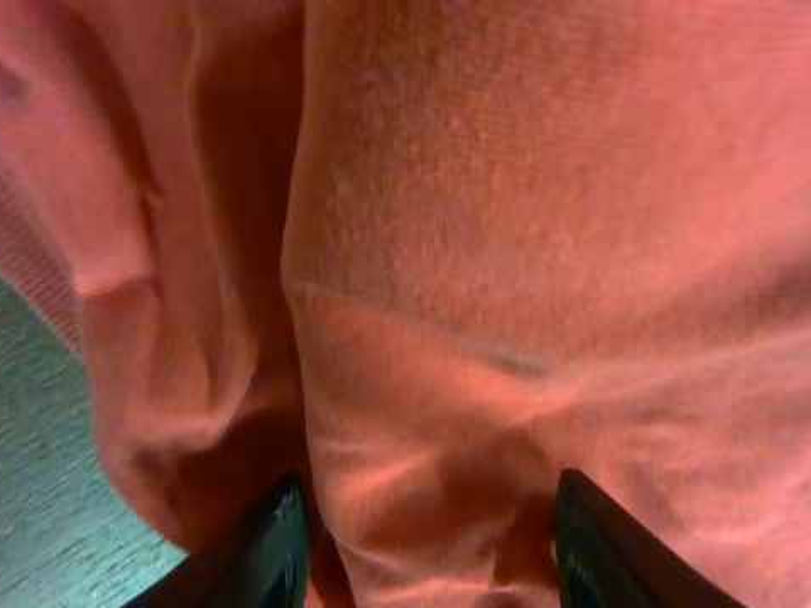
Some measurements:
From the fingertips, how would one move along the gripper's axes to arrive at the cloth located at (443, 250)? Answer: right: 0.2 cm, up: 5.0 cm, back: 1.2 cm
